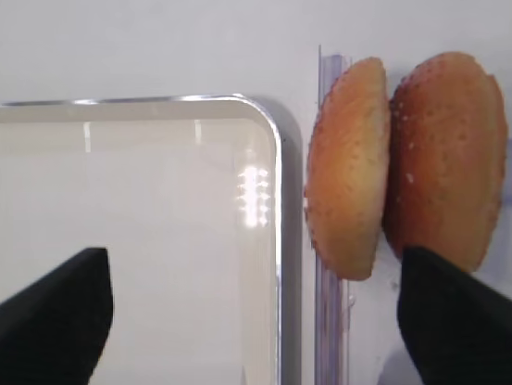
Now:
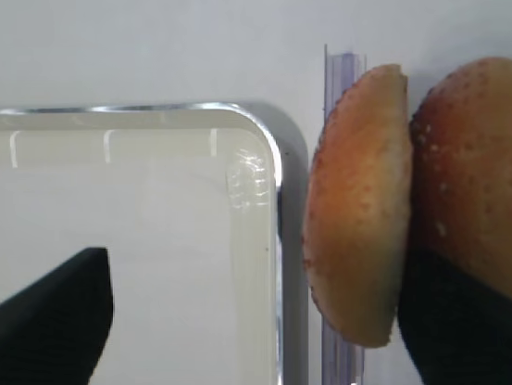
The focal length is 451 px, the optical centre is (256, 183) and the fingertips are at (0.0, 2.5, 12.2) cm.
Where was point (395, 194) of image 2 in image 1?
[378, 146]
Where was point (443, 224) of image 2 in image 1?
[411, 174]
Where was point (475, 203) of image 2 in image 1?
[435, 154]
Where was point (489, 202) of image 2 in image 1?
[445, 152]
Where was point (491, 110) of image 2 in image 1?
[446, 86]
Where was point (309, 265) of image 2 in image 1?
[310, 210]
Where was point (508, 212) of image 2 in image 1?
[459, 159]
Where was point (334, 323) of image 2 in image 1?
[329, 257]
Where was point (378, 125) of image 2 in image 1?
[365, 97]
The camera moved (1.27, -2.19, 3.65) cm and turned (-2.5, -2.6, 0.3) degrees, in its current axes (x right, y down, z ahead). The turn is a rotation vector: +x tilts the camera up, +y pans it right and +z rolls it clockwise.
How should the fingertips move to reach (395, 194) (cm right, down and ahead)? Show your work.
Same point in image 1: (378, 146)
Lens distortion: small
Without the rotation = (378, 146) rotated by (2.5, 2.6, -0.3) degrees = (401, 125)
Shift in y = 125 - 194 = -69 px
Pixels from centre = 125 - 183 = -58 px
Depth = (focal length * move down - pixels from centre * move ahead) / shift = (451 * (-2.19) - (-58) * 3.65) / (-69) = (-987.69 - (-211.7)) / (-69) = -775.99 / (-69) = 11.2 cm
Right of the camera = (x - centre x) * depth / focal length = (395 - 256) * 11.2 / 451 = 3.5 cm
Down from the camera = (y - centre y) * depth / focal length = (194 - 183) * 11.2 / 451 = 0.3 cm
Offset = (right, down, depth) - fingertips = (3.5, 0.3, 11.2) - (0.0, 2.5, 12.2) = (3.5, -2.2, -1.0) cm
If I closed now, would that point be between the fingertips? no
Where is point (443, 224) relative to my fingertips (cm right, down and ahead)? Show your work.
Same point in image 1: (411, 174)
Lens distortion: small
Without the rotation = (411, 174) rotated by (2.5, 2.6, -0.3) degrees = (434, 153)
Shift in y = 153 - 224 = -71 px
Pixels from centre = 153 - 183 = -30 px
Depth = (focal length * move down - pixels from centre * move ahead) / shift = (451 * (-2.19) - (-30) * 3.65) / (-71) = (-987.69 - (-109.5)) / (-71) = -878.19 / (-71) = 12.4 cm
Right of the camera = (x - centre x) * depth / focal length = (443 - 256) * 12.4 / 451 = 5.1 cm
Down from the camera = (y - centre y) * depth / focal length = (224 - 183) * 12.4 / 451 = 1.1 cm
Offset = (right, down, depth) - fingertips = (5.1, 1.1, 12.4) - (0.0, 2.5, 12.2) = (5.1, -1.4, 0.2) cm
If I closed now, would that point be between the fingertips? no
